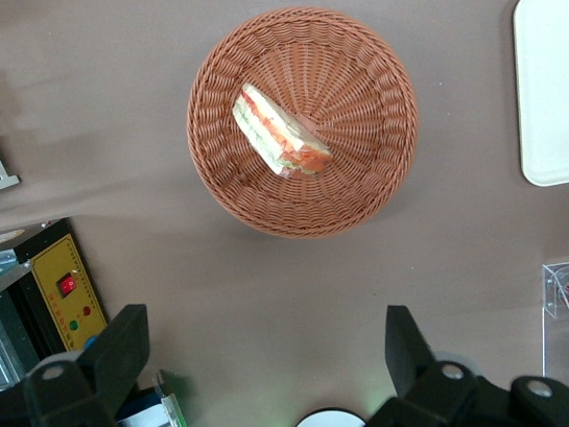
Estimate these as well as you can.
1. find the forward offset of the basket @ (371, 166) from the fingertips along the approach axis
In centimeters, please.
40.4 cm
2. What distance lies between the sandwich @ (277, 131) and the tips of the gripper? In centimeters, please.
32.5 cm
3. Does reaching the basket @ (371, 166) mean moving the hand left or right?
right
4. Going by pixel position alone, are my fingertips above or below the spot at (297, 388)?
above
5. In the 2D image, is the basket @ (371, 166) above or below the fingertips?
above
